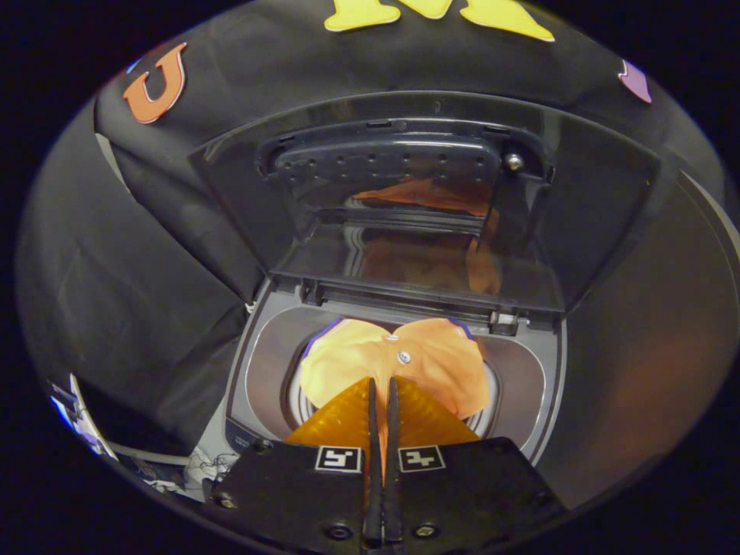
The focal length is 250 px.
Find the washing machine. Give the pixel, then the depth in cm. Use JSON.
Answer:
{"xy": [256, 362], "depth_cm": 26.2}

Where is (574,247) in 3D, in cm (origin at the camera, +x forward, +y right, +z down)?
(14.2, 15.8, -2.8)

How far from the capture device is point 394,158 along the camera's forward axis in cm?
13.1

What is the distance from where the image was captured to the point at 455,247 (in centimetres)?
18.2

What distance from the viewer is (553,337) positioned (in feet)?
0.65

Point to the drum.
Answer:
[298,401]

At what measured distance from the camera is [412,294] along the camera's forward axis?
242 millimetres

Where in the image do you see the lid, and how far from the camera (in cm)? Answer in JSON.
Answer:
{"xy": [425, 200], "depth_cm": 15.4}

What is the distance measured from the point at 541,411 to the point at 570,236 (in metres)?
0.19

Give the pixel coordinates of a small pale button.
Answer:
(404, 357)

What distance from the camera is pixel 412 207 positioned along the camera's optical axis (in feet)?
0.53

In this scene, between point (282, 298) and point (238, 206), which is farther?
point (282, 298)

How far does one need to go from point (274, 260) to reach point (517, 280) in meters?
0.25

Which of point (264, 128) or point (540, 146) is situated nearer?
point (540, 146)

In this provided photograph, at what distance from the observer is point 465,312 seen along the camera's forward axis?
0.24m

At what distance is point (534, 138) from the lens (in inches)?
3.75

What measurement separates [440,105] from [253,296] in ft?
3.76

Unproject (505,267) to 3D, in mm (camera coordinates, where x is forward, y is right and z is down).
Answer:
(181, 110, -10)

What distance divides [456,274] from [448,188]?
92 mm

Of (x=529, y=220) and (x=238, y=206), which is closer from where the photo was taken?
(x=529, y=220)

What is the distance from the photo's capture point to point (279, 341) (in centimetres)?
28.9
